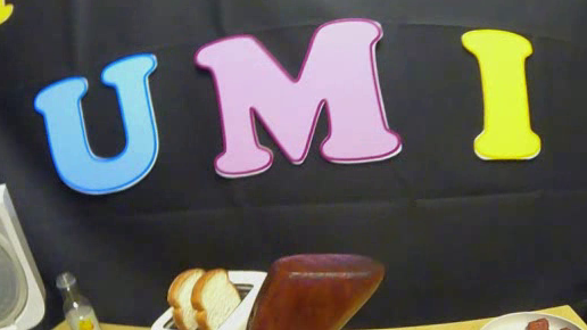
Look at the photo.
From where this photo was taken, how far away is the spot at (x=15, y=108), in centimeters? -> Approximately 69.5 cm.
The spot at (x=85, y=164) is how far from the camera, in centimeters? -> Close to 72.4 cm.
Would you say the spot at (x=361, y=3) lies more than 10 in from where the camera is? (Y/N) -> Y.
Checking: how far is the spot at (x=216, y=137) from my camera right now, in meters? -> The spot at (x=216, y=137) sits about 0.710 m away.
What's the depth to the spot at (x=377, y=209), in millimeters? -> That's 694 mm.
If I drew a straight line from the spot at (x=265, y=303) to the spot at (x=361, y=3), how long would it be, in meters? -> roughly 0.720 m
